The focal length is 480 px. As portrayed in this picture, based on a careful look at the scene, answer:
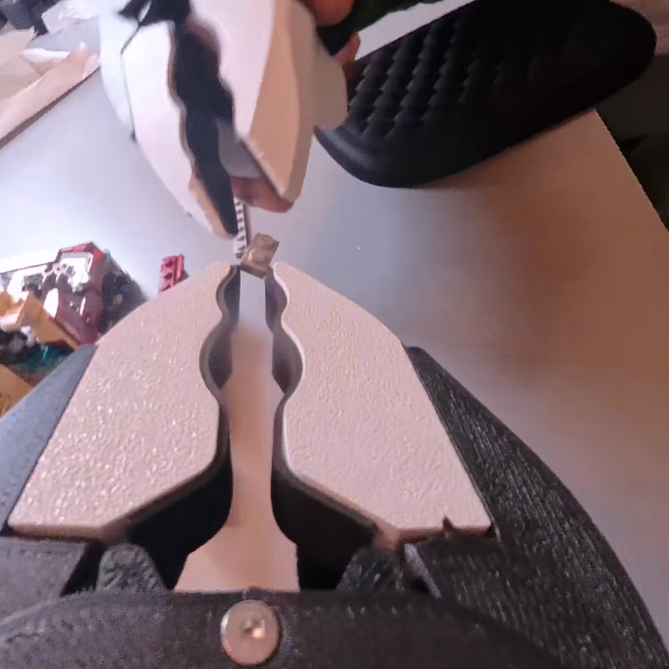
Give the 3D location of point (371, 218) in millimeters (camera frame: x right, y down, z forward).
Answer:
(17, -65, 266)

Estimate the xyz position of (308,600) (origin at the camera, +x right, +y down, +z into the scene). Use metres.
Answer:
(-0.004, 0.028, 0.055)

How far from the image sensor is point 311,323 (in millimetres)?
103

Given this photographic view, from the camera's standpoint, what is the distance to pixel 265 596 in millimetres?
55

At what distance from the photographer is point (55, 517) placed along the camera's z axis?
0.199 feet

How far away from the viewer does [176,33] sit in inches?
5.94

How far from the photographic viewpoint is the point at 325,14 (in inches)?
6.37

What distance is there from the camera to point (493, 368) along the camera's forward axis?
209mm

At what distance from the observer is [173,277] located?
22.1 centimetres

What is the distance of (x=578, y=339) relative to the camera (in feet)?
0.689

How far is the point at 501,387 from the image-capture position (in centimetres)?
20.4

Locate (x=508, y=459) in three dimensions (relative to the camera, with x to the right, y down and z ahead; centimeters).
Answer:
(2.5, 1.8, 8.1)
